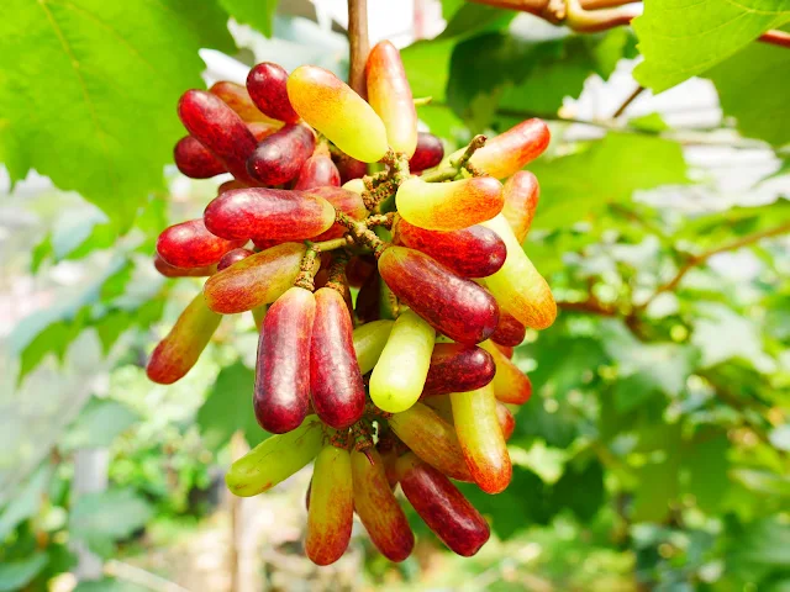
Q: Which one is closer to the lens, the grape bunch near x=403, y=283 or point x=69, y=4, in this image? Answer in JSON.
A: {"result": "grape bunch near x=403, y=283"}
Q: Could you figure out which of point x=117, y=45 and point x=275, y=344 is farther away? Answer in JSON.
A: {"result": "point x=117, y=45"}
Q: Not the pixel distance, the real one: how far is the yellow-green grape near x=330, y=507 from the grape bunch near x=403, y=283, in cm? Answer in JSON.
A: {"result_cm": 7.8}
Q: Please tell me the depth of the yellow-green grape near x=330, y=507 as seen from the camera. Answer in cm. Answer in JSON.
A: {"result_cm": 32.7}
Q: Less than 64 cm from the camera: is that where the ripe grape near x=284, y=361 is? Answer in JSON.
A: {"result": true}
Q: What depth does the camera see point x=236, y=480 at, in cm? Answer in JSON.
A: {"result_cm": 33.3}
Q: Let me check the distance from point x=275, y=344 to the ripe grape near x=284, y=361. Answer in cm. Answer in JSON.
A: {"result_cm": 0.6}
